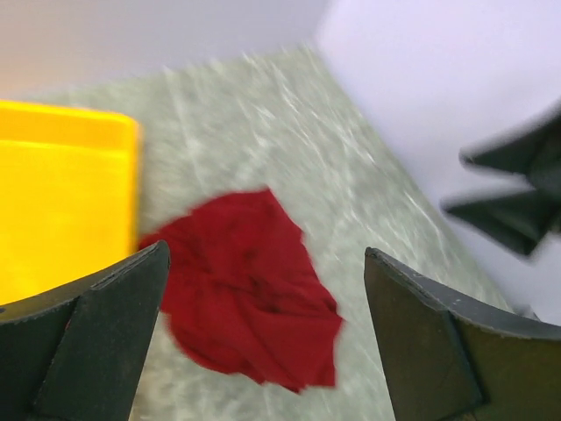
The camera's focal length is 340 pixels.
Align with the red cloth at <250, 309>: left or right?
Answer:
left
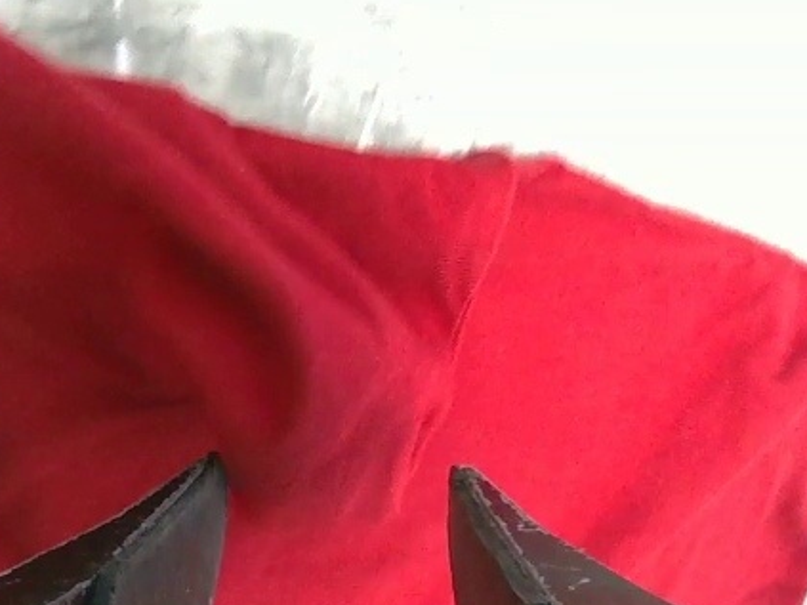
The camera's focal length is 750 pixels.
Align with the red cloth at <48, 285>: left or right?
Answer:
left
